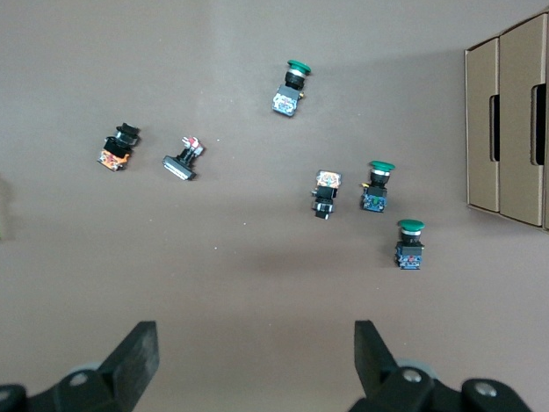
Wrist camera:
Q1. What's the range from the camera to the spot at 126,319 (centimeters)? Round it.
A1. Maybe 62 centimeters.

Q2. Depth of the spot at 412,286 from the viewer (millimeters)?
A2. Depth: 578 millimeters.

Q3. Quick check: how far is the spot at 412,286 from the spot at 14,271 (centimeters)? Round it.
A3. ~71 centimeters

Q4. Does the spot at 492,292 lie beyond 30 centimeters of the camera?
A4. Yes

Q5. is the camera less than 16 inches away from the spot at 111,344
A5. No

